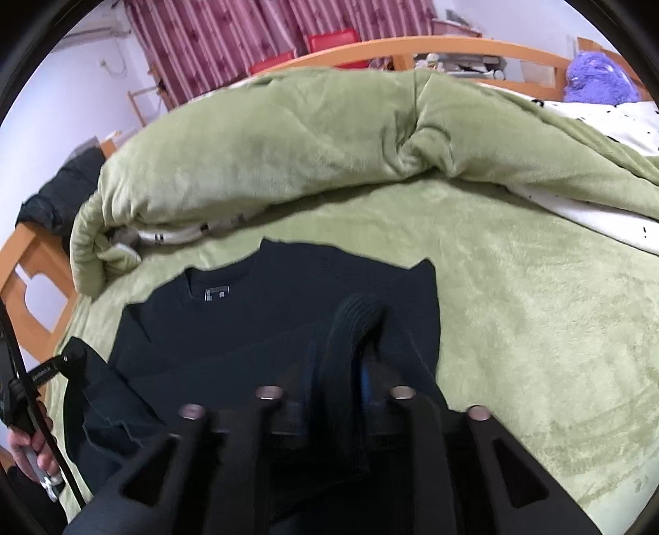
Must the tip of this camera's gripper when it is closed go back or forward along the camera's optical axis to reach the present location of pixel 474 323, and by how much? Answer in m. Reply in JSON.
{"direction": "forward", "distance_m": 0.069}

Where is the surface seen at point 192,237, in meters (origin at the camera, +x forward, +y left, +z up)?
(0.430, 0.273, 0.084)

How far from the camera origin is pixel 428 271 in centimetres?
22.4

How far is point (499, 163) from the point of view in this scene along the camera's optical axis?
0.25 meters

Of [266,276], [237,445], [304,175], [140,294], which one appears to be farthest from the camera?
[140,294]

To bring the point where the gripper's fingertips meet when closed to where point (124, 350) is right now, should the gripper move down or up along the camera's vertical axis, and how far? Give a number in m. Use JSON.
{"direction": "down", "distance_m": 0.072}

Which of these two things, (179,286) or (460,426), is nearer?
(460,426)

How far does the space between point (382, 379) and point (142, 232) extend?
21.93 inches

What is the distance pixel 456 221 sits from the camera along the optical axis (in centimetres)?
28.6

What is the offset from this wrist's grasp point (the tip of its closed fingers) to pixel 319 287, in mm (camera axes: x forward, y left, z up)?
(137, 17, 29)

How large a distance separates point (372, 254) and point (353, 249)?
1.03 inches

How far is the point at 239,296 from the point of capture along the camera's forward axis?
29.6 cm

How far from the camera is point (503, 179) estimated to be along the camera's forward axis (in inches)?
10.58

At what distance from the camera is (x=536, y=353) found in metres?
0.16

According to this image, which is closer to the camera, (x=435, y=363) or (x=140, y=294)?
(x=435, y=363)

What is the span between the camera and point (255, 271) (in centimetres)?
31.3

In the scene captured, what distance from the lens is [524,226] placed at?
250mm

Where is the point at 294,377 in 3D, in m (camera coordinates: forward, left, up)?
(0.092, 0.016, -0.037)

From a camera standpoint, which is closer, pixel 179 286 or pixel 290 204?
pixel 179 286

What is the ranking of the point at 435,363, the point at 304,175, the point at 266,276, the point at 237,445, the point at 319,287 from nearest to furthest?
the point at 237,445
the point at 435,363
the point at 319,287
the point at 266,276
the point at 304,175

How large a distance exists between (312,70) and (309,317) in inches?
17.78

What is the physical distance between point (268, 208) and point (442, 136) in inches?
12.11

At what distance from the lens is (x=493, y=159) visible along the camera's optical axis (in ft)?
0.82

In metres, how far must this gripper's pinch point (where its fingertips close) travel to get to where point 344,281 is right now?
0.14

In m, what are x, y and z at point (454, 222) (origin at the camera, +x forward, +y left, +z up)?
(0.286, -0.148, 0.073)

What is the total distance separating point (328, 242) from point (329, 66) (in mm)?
569

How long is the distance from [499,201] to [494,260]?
124 mm
